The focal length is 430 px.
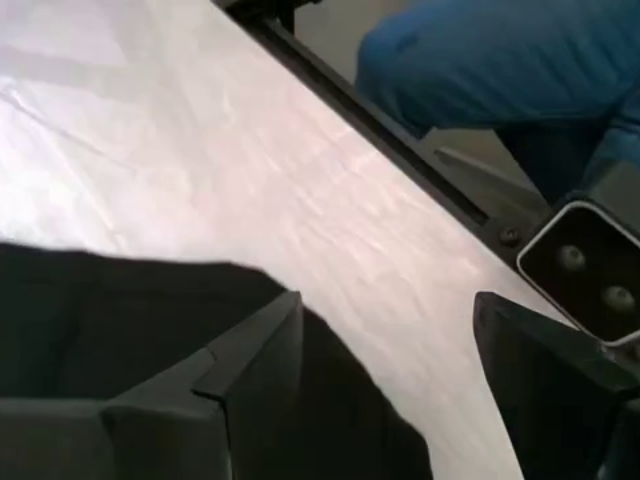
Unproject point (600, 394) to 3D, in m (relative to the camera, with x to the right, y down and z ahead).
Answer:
(0.040, 0.022, 0.059)

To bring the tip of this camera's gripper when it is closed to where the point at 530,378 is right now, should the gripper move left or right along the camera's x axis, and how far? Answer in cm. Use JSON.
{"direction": "right", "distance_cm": 2.1}

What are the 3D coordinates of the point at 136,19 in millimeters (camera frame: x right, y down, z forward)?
(-96, -117, 235)

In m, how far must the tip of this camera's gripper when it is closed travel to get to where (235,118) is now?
0.13

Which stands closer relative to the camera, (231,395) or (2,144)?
(231,395)

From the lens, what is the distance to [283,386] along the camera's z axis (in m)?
0.09

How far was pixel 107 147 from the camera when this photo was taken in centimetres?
19.4

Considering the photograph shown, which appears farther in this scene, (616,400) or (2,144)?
(2,144)

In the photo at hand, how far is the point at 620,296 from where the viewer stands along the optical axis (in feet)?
0.38

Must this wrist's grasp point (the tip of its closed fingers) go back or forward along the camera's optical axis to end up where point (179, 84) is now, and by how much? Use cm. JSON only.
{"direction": "forward", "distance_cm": 10.5}

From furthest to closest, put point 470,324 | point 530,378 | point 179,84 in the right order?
1. point 179,84
2. point 470,324
3. point 530,378

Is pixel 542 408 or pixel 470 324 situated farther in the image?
pixel 470 324

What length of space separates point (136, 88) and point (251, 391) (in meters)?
0.19

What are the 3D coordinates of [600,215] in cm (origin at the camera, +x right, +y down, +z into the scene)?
(7.5, -0.7, 10.9)

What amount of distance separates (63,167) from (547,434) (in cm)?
19.9

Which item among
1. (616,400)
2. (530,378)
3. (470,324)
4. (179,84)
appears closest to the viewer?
(616,400)

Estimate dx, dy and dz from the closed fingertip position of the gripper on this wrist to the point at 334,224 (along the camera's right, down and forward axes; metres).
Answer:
(-0.012, -0.026, 0.067)

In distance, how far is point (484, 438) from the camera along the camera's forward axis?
0.14m

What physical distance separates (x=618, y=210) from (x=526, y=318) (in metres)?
0.05

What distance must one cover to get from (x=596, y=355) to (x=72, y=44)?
0.26m

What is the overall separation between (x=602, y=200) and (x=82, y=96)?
0.22 meters

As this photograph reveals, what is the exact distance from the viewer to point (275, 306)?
96 mm

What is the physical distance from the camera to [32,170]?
0.19 m

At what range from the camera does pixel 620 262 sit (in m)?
0.11

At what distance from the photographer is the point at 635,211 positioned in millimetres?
107

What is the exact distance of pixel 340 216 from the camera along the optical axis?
0.18 m
